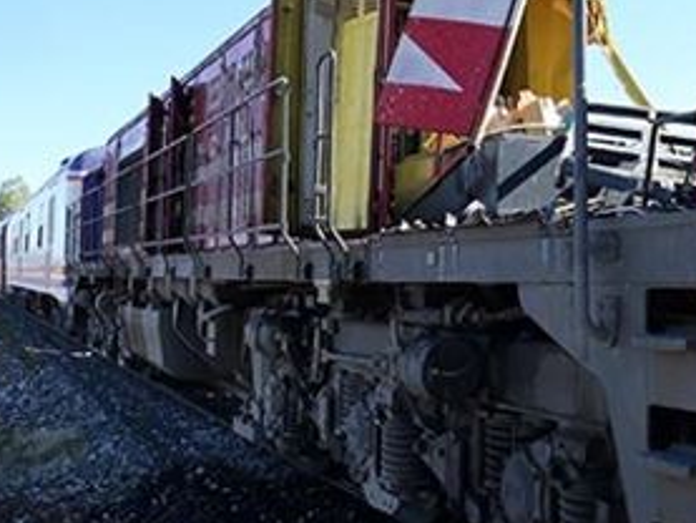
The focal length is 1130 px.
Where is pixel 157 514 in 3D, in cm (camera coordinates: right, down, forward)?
(-124, 170, 823)

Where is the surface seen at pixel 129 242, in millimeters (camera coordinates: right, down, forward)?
(-2643, -274, 14927)

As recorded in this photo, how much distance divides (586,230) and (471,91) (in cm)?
212

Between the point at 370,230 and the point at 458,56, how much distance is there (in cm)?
148

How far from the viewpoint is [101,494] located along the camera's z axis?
30.0ft

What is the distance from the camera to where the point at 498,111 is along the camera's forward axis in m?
6.48

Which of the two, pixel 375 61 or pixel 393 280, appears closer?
pixel 393 280

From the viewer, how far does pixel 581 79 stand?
372cm

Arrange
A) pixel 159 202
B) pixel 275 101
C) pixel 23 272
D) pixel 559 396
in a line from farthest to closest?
pixel 23 272 > pixel 159 202 > pixel 275 101 > pixel 559 396

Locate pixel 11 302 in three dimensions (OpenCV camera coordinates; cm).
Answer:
(-1014, 116, 3781)

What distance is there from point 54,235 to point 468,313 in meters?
19.5

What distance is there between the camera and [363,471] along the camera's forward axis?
6574 millimetres

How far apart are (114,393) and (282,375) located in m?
6.60

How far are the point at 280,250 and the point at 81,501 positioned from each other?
9.31 ft

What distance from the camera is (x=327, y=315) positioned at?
730 centimetres

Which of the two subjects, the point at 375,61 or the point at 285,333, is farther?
the point at 285,333

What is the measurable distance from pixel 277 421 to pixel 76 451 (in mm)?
3077

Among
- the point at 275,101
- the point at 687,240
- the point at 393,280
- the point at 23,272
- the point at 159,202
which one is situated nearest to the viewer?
the point at 687,240

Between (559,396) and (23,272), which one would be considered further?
(23,272)

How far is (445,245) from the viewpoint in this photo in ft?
16.1

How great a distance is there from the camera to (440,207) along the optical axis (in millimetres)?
6555

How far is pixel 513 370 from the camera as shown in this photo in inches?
201

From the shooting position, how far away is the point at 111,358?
59.2 feet
